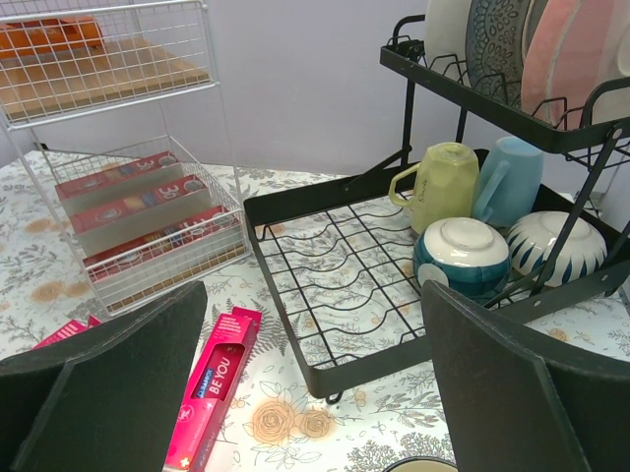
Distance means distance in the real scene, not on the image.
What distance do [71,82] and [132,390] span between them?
41.2 centimetres

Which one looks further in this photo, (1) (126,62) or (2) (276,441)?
(1) (126,62)

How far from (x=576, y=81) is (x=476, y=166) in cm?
20.1

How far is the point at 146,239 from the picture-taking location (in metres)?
0.509

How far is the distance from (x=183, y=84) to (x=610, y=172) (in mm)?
648

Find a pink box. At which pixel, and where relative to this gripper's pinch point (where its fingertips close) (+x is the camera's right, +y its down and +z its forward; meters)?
(217, 378), offset (-0.095, 0.115, 0.227)

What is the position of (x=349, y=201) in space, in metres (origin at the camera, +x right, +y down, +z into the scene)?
(0.053, -0.060, 0.590)

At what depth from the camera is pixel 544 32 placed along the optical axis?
25.2cm

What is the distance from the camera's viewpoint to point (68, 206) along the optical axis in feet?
1.955

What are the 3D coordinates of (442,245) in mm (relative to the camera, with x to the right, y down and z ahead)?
(140, 5, 427)

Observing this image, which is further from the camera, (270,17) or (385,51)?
(270,17)

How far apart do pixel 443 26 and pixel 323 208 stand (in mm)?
290

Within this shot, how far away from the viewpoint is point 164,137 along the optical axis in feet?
2.590

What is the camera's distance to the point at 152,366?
0.101 m

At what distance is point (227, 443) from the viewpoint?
13.87 inches

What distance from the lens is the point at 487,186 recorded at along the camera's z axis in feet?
1.628

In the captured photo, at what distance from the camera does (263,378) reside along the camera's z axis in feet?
1.322

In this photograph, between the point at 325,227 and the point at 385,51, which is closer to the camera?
the point at 385,51
